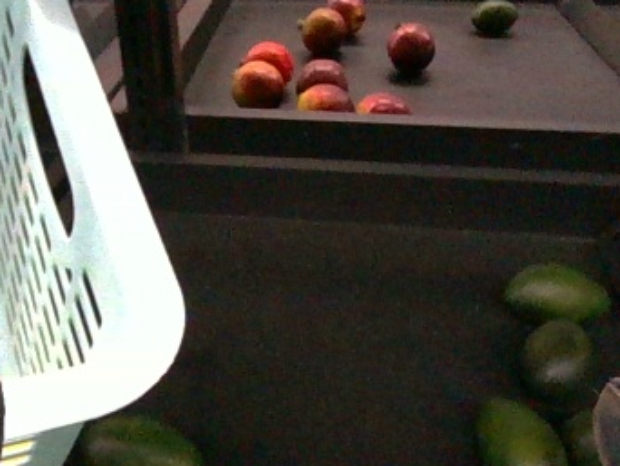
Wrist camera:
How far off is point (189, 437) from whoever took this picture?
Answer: That's 57.9 centimetres.
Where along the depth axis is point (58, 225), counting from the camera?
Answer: Roughly 28.6 centimetres from the viewpoint.
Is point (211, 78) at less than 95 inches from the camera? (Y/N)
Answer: Y
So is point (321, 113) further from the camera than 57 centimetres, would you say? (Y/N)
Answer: Y
